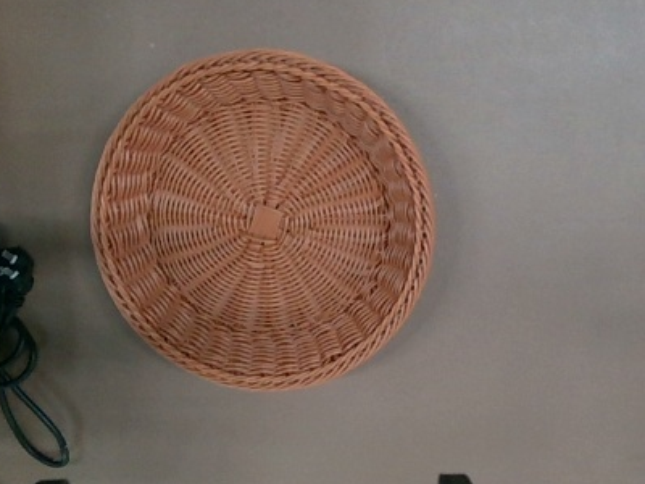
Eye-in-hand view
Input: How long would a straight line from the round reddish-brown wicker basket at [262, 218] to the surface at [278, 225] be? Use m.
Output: approx. 0.016 meters
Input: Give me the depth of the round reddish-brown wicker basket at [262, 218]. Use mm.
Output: approx. 574 millimeters
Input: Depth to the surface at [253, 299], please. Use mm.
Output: approx. 591 millimeters
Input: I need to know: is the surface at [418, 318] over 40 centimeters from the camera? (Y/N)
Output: Y
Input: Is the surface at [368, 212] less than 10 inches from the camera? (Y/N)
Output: N
